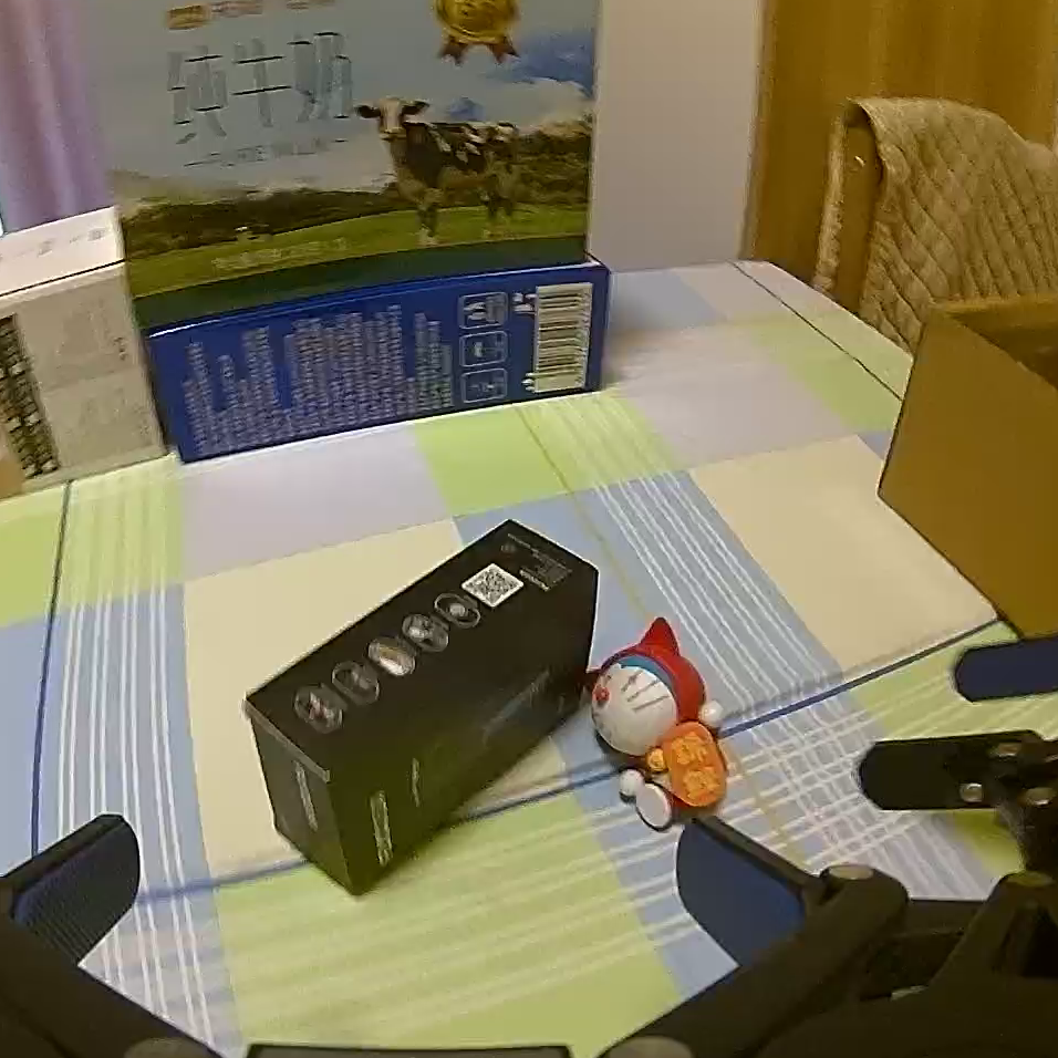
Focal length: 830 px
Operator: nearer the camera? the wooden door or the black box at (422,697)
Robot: The black box
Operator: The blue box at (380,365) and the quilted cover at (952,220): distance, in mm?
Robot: 664 millimeters
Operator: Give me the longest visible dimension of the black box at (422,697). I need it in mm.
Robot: 146 millimeters
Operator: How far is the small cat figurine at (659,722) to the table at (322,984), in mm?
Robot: 156 millimeters
